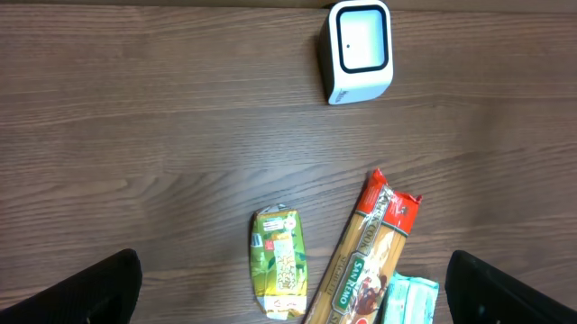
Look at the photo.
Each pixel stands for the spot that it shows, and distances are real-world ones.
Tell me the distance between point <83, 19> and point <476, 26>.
0.641 metres
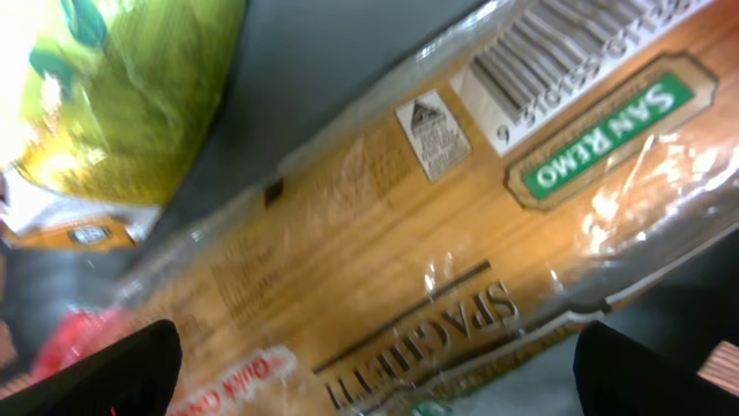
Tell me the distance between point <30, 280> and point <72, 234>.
0.059 metres
